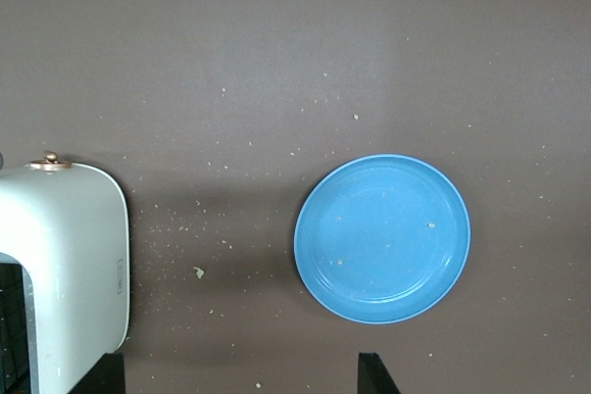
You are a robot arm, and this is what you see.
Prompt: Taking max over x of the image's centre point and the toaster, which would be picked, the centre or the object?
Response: the centre

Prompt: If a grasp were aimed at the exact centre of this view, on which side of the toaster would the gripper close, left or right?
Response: right

